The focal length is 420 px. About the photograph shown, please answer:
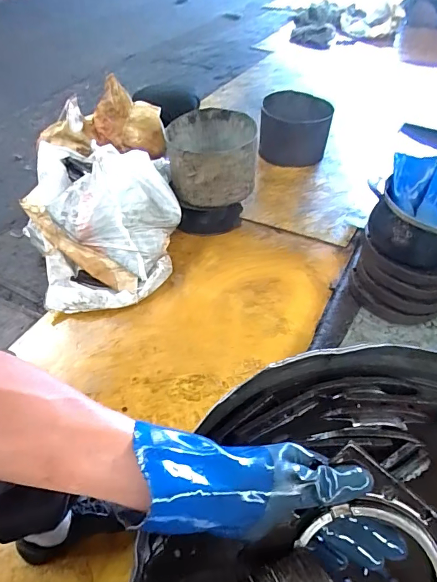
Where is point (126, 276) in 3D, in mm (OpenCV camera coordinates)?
(-263, -39, 1185)

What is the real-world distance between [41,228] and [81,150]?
0.906 feet

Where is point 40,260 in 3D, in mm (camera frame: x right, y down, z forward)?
(-539, -90, 1248)

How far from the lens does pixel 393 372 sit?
58.7cm

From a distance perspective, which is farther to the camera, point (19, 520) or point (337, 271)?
point (337, 271)

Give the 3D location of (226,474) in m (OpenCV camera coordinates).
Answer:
(0.006, 0.148, 0.324)

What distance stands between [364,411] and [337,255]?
85.2cm

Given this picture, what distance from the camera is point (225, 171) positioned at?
4.101 ft

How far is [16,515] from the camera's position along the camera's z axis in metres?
0.432

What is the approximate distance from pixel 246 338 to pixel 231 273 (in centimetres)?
26.1

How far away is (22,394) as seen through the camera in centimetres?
30.8

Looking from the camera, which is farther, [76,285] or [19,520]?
[76,285]

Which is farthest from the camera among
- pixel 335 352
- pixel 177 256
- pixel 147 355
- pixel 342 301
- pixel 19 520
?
pixel 177 256

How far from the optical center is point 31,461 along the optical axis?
0.306 meters

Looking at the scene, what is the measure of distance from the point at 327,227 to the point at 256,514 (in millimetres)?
1227

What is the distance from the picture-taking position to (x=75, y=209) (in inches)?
45.50

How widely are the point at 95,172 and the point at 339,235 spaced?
782 mm

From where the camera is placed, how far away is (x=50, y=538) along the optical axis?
62.8cm

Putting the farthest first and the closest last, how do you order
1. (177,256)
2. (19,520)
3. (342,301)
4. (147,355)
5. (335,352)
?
1. (177,256)
2. (342,301)
3. (147,355)
4. (335,352)
5. (19,520)

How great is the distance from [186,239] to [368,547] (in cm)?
112.9

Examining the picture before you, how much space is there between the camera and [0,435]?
29.6cm

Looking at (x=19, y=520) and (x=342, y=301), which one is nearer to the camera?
(x=19, y=520)

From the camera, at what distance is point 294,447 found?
36.9 cm
